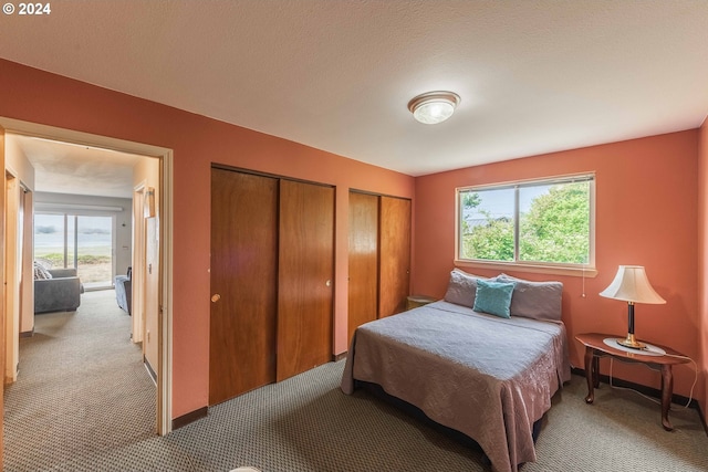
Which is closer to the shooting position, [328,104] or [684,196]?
[328,104]

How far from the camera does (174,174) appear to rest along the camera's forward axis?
2.11 metres

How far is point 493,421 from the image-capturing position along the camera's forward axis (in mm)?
1659

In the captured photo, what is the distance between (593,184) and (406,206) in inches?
88.1

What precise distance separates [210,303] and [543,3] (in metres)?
2.79

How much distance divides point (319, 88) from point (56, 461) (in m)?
2.95

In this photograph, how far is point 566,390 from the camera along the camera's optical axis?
2.69 m

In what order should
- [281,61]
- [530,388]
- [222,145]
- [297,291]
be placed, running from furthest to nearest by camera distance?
[297,291] → [222,145] → [530,388] → [281,61]

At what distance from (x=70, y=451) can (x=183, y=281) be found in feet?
4.19

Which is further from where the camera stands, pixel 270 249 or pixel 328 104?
pixel 270 249

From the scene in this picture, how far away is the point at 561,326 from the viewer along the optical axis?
9.25 ft

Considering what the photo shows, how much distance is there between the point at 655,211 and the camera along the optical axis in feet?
8.47

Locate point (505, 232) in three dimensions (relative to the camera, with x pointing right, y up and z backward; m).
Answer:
(1.97, 0.04, -3.62)

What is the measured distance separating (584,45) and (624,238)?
2243mm

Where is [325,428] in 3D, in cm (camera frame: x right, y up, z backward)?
(-22, -148, -213)

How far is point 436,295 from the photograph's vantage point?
4184 mm

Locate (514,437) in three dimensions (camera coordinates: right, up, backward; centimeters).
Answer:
(96, -120, -166)

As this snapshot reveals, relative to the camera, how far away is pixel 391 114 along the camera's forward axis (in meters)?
2.22

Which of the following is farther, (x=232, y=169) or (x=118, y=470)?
(x=232, y=169)

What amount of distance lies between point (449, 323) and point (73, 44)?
331 centimetres

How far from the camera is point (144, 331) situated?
3.17 meters

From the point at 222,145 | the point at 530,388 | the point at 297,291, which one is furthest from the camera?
the point at 297,291

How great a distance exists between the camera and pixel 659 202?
256 cm
